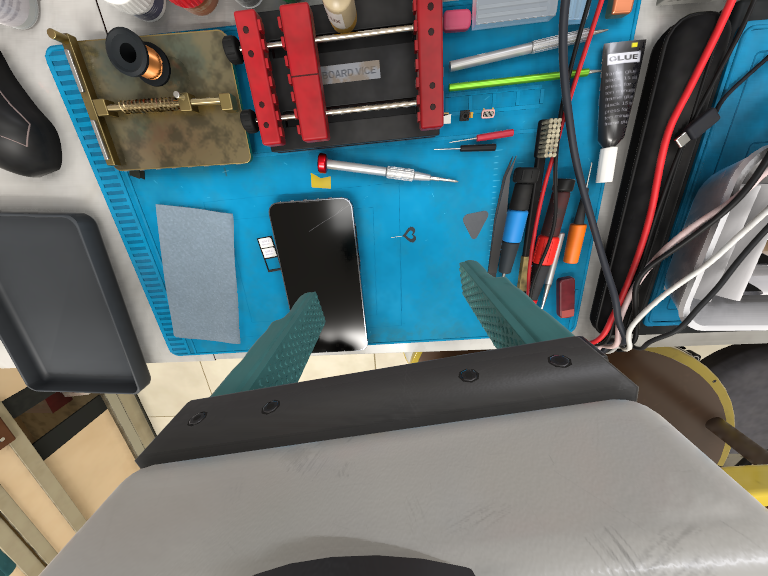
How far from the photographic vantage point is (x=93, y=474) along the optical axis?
1.167 metres

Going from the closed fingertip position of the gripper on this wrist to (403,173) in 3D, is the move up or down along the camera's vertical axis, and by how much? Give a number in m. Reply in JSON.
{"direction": "up", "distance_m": 0.100}

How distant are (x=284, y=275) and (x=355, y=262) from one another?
70 millimetres

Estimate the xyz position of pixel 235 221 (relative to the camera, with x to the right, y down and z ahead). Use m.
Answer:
(-0.139, -0.062, 0.258)

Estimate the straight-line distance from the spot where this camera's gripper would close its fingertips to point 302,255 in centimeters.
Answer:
11.3

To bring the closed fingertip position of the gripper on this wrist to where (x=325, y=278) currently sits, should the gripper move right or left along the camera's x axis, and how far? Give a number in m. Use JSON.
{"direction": "left", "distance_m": 0.060}

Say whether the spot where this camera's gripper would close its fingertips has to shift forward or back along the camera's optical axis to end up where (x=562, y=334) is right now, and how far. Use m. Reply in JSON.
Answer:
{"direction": "back", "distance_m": 0.097}

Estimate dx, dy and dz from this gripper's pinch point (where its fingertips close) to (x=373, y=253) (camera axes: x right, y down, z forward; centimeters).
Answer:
(-1.4, -3.7, 8.1)

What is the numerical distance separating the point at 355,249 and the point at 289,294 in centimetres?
8.1

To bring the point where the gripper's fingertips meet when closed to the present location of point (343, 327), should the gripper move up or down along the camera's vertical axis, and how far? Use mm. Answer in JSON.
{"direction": "down", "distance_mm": 37}

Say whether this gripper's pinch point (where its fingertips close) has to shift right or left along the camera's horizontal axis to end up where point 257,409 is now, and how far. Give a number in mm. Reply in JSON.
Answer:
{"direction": "left", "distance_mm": 36}

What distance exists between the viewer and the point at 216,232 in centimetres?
25.9

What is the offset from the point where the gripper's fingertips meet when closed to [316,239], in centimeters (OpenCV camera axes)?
(-6.5, -4.8, 6.7)

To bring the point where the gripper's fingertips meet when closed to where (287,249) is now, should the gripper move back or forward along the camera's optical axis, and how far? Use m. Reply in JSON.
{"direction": "forward", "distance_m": 0.071}

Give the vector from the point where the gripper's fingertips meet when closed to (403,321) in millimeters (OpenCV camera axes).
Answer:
(17, 32, 107)

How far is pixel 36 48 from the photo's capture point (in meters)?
0.215

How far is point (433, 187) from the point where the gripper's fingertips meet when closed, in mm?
116

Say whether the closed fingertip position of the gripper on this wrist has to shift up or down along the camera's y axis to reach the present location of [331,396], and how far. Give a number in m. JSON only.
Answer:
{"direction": "down", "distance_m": 0.024}

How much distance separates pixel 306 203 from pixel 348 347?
0.491 ft

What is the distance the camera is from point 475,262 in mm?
168
